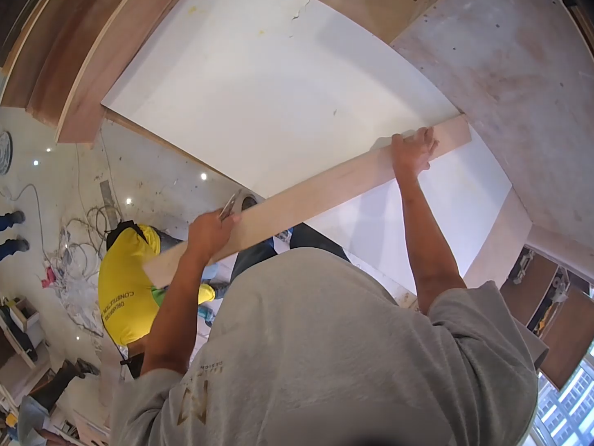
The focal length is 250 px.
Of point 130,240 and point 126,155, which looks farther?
point 126,155

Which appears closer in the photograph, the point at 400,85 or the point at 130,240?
the point at 400,85

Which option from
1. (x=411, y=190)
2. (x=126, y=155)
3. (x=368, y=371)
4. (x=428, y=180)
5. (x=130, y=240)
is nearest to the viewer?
(x=368, y=371)

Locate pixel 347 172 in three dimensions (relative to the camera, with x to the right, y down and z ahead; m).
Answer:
(0.119, -0.116, 0.570)

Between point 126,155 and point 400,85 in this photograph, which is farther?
point 126,155

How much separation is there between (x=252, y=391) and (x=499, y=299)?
322 mm

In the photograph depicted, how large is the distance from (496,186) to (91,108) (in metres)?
1.124

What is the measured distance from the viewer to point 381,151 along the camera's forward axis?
57.2 centimetres

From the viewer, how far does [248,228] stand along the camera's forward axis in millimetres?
546

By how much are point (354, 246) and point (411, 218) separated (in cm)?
18.3

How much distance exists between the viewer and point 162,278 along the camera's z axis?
555 millimetres

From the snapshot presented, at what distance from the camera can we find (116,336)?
2.351 feet

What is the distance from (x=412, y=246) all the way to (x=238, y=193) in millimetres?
363

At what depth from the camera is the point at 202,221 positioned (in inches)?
18.44

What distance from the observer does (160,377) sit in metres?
0.253

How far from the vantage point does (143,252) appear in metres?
0.908

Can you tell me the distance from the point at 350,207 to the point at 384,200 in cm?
9.3

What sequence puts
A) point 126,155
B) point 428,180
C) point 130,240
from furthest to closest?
point 126,155 > point 130,240 > point 428,180

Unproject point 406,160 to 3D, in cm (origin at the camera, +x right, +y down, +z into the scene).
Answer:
(22.8, -12.8, 47.5)

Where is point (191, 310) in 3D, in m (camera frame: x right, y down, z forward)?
(-0.187, 0.159, 0.405)

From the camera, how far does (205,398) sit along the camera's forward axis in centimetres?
18.2

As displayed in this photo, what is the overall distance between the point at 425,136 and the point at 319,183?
278mm

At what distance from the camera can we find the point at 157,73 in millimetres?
450
